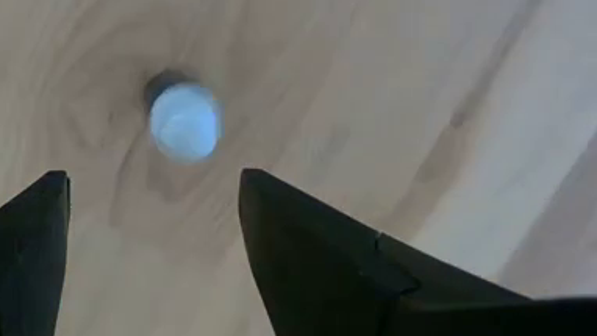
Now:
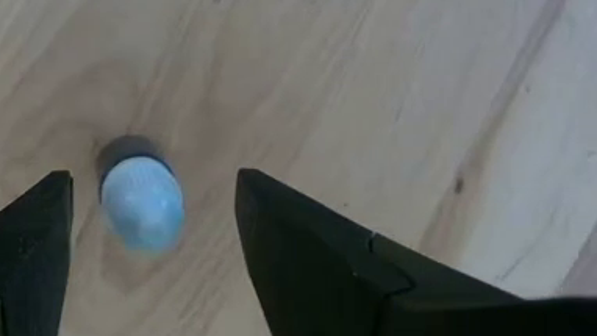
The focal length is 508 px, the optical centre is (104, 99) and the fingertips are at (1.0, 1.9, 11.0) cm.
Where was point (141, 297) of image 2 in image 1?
[182, 203]
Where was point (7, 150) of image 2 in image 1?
[65, 84]
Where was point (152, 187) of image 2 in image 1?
[194, 110]
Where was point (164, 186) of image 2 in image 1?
[205, 109]
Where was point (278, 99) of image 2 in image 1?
[301, 41]
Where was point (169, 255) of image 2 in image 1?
[207, 169]
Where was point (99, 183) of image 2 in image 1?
[146, 109]
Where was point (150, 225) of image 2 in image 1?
[191, 145]
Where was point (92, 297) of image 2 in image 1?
[138, 207]
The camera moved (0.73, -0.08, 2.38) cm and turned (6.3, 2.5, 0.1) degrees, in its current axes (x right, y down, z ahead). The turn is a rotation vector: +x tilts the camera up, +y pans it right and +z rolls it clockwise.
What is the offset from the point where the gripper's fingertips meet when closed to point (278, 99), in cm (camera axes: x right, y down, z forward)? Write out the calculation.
In image 1: (301, 41)
Lens distortion: small
Without the rotation = (301, 41) rotated by (-6.3, -2.5, -0.1) degrees = (275, 97)
Parallax in x = 275 - 278 = -3 px, too small to triangulate
Depth by eye ≈ 14.0 cm
Right of the camera = (x - centre x) × depth / focal length = (278 - 104) × 14.0 / 508 = 4.8 cm
Down from the camera = (y - centre y) × depth / focal length = (99 - 99) × 14.0 / 508 = 0.0 cm
Offset = (right, down, depth) - fingertips = (4.8, 0.0, 14.0) - (1.0, 1.9, 11.0) = (3.8, -1.9, 3.0) cm
If I closed now, would that point be between the fingertips? no
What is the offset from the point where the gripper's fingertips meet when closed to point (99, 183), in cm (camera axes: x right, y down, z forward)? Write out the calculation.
In image 1: (146, 109)
Lens distortion: small
Without the rotation = (146, 109) rotated by (-6.3, -2.5, -0.1) degrees = (124, 165)
Parallax in x = 124 - 99 = 25 px
Pixels from centre = 124 - 104 = 20 px
Depth = (focal length × move right - pixels from centre × move ahead) / parallax = (508 × 0.73 - 20 × 2.38) / 25 = (370.84 - 47.6) / 25 = 323.24 / 25 = 12.9 cm
Right of the camera = (x - centre x) × depth / focal length = (99 - 104) × 12.9 / 508 = -0.1 cm
Down from the camera = (y - centre y) × depth / focal length = (183 - 99) × 12.9 / 508 = 2.1 cm
Offset = (right, down, depth) - fingertips = (-0.1, 2.1, 12.9) - (1.0, 1.9, 11.0) = (-1.1, 0.2, 1.9) cm
If I closed now, would that point be between the fingertips? no
